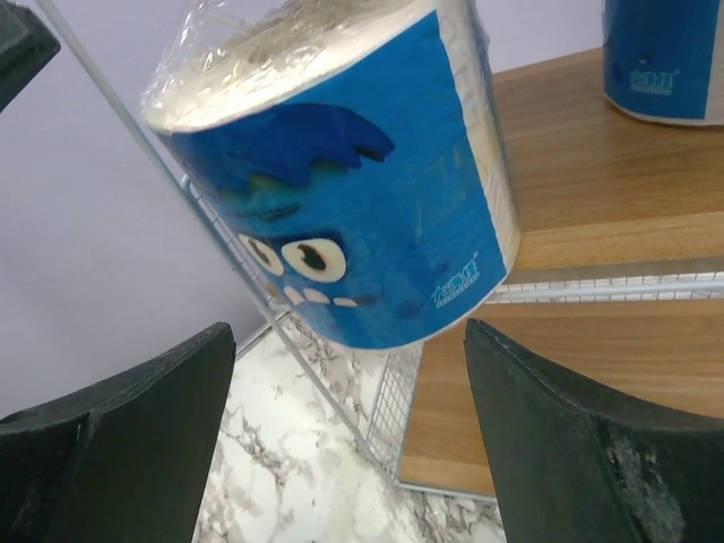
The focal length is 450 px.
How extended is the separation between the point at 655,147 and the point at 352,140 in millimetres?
155

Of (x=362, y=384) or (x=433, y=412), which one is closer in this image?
(x=433, y=412)

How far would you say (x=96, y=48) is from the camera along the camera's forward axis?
407 mm

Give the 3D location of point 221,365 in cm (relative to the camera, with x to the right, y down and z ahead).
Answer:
(-4.4, 2.8, 13.6)

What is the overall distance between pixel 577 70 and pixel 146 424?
28.8 centimetres

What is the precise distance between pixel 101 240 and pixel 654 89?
1.622 feet

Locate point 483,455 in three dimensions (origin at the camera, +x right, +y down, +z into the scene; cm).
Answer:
(9.8, 15.0, 36.4)

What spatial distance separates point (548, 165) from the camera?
0.693 feet

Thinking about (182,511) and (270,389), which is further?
(270,389)

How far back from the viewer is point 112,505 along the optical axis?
0.079m

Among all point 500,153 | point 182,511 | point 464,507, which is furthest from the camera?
point 464,507

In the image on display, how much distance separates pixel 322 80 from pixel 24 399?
0.556 meters

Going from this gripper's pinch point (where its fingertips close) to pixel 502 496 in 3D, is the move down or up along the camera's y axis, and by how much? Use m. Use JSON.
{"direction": "down", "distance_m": 0.036}

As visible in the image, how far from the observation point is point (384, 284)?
14.4 centimetres

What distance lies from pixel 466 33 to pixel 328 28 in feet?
0.122

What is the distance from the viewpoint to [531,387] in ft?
0.293

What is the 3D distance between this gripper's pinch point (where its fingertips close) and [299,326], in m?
0.428

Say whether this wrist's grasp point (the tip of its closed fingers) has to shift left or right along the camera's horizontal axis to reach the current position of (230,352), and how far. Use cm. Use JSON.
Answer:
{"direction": "left", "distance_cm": 3.8}

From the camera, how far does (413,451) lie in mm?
387

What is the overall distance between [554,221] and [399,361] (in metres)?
0.314

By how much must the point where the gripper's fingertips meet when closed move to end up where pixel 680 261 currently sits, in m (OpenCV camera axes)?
(0.115, -0.024, 0.002)

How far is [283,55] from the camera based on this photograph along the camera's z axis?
0.371 ft

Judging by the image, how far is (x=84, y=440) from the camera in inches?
2.80

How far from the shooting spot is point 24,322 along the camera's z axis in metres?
0.453

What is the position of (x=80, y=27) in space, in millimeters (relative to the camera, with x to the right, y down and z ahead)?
(-256, -222, 395)

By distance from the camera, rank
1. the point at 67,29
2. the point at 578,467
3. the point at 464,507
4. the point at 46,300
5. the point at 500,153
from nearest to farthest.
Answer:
the point at 578,467 → the point at 500,153 → the point at 464,507 → the point at 67,29 → the point at 46,300
